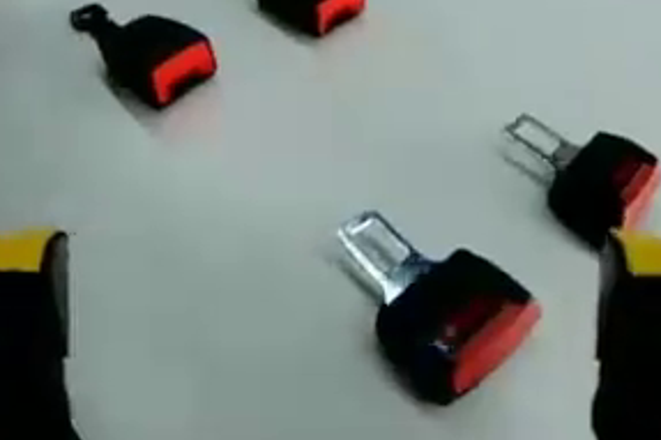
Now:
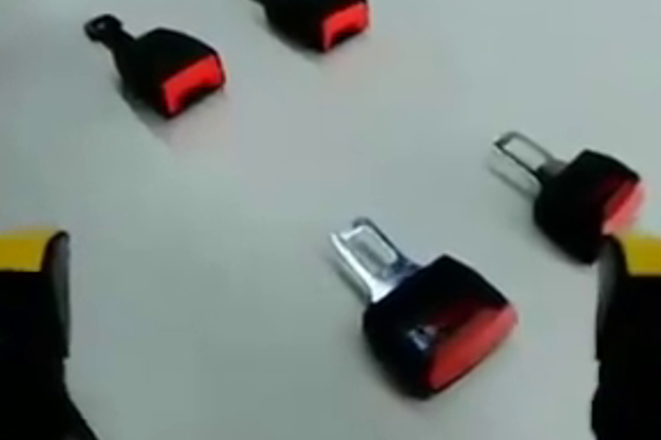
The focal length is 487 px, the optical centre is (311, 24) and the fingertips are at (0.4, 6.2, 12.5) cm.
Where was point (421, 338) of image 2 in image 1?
[441, 339]
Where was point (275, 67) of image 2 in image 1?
[268, 54]
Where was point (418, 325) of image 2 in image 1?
[436, 326]
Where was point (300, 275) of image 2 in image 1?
[305, 273]
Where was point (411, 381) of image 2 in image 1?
[430, 385]
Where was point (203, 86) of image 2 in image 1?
[194, 74]
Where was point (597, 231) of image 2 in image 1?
[617, 218]
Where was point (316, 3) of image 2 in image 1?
out of view
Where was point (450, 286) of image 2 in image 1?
[469, 283]
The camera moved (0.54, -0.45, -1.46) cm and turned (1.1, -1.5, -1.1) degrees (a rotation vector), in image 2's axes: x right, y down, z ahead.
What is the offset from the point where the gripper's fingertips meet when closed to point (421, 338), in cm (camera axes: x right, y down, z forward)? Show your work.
Match in image 1: (441, 339)
Lens distortion: too large to triangulate
Depth by eye ≈ 14.8 cm
Right of the camera ≈ 4.0 cm
Down from the camera ≈ 11.5 cm
From the fingertips = (right, down, depth) - fingertips = (4.0, 11.5, 14.8) - (0.4, 6.2, 12.5) = (3.6, 5.3, 2.3) cm
Would the fingertips close on that exact spot? no
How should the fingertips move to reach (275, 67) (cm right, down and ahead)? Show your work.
Match in image 1: (268, 54)
Lens distortion: small
Without the rotation = (268, 54) rotated by (-1.1, 1.5, 1.1) degrees = (280, 63)
Parallax in x = 280 - 275 = 5 px, too small to triangulate
Depth by eye ≈ 33.3 cm
Right of the camera = (x - centre x) * depth / focal length = (275 - 311) * 33.3 / 487 = -2.5 cm
Down from the camera = (y - centre y) * depth / focal length = (67 - 24) * 33.3 / 487 = 2.9 cm
From the fingertips = (right, down, depth) - fingertips = (-2.5, 2.9, 33.3) - (0.4, 6.2, 12.5) = (-2.9, -3.3, 20.8) cm
Would the fingertips close on that exact spot? no
